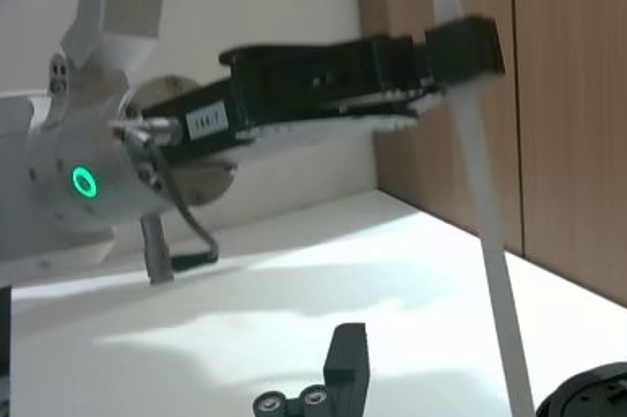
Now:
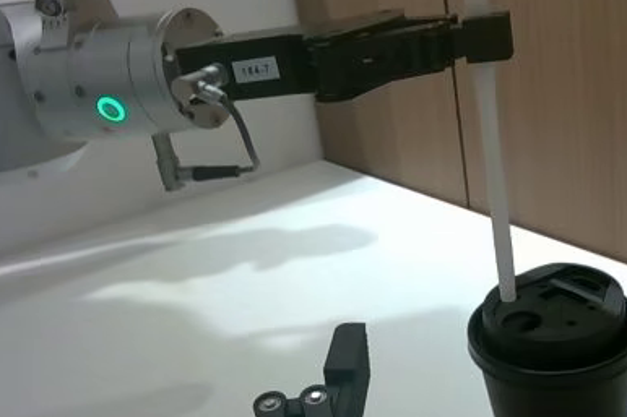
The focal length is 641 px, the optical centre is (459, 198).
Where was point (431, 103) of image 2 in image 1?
[490, 147]
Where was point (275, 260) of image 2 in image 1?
[326, 300]
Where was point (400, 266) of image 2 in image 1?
[452, 318]
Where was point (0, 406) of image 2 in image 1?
out of view
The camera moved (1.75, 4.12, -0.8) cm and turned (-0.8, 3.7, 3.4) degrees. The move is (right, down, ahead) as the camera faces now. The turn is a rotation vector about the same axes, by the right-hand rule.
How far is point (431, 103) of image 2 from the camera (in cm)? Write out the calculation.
In image 1: (490, 147)
Lens distortion: small
With the camera's turn undone = (490, 147) rotated by (0.8, -3.7, -3.4) degrees = (445, 138)
Shift in y = 138 - 103 = 35 px
Pixels from centre = 138 - 198 = -60 px
Depth = (focal length * move down - pixels from centre * move ahead) / shift = (641 * 4.12 - (-60) * (-0.8)) / 35 = (2640.92 - 48) / 35 = 2592.92 / 35 = 74.1 cm
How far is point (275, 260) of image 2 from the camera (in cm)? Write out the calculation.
In image 1: (326, 300)
Lens distortion: small
With the camera's turn undone = (326, 300) rotated by (0.8, -3.7, -3.4) degrees = (289, 301)
Shift in y = 301 - 260 = 41 px
Pixels from centre = 301 - 198 = 103 px
Depth = (focal length * move down - pixels from centre * move ahead) / shift = (641 * 4.12 - 103 * (-0.8)) / 41 = (2640.92 - (-82.4)) / 41 = 2723.32 / 41 = 66.4 cm
